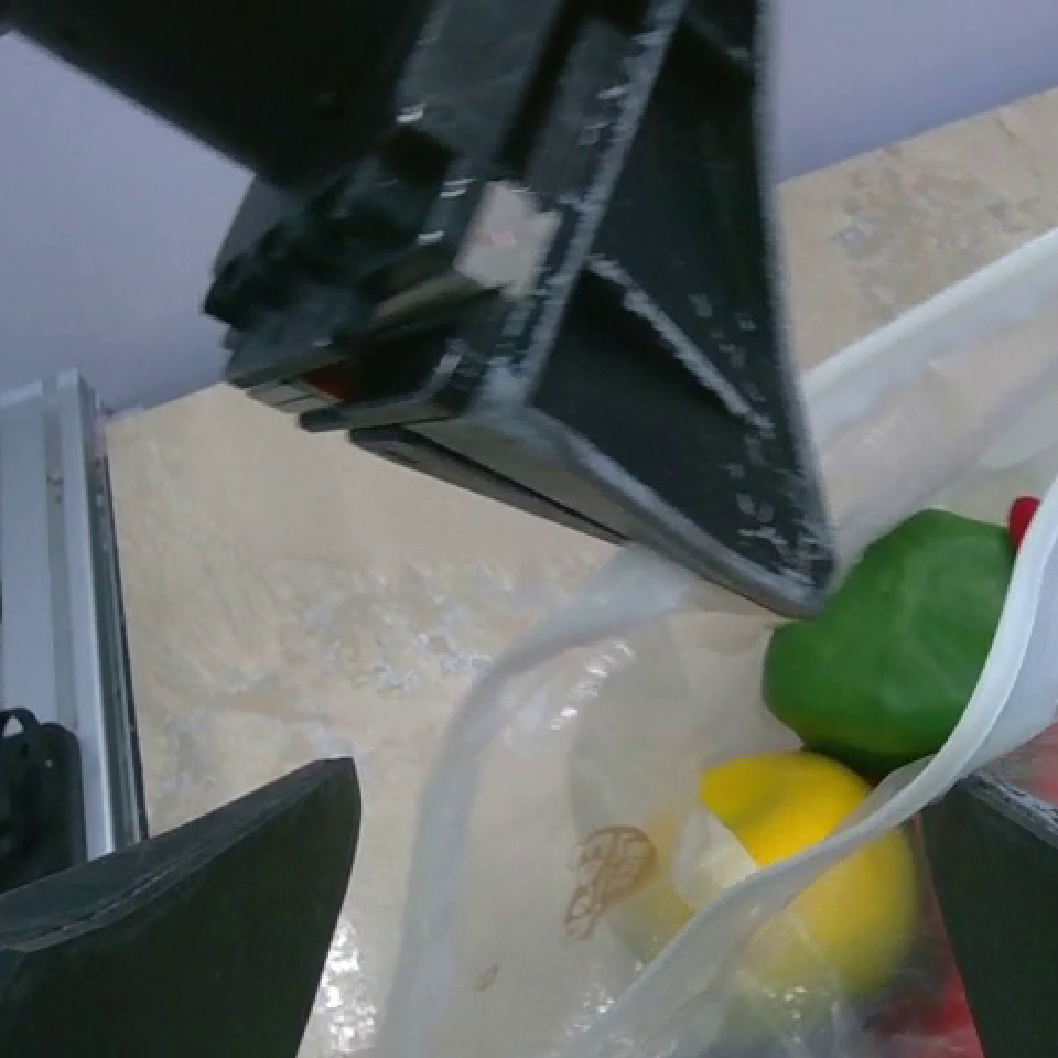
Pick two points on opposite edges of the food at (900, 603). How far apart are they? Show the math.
Physical span ≈ 6.8 cm
Edges: (829, 754), (945, 511)
Span in the image = √((945 - 829)² + (754 - 511)²) = 269 px
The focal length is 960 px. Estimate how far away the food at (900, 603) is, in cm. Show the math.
Distance from the camera = focal length × physical span / span in the image = 960 × 6.8 / 269 = 24.3 cm
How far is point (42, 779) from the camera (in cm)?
36.1
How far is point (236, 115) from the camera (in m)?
0.11
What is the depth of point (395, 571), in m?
0.41
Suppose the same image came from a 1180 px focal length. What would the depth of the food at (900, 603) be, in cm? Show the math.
Distance from the camera = focal length × physical span / span in the image = 1180 × 6.8 / 269 = 29.8 cm
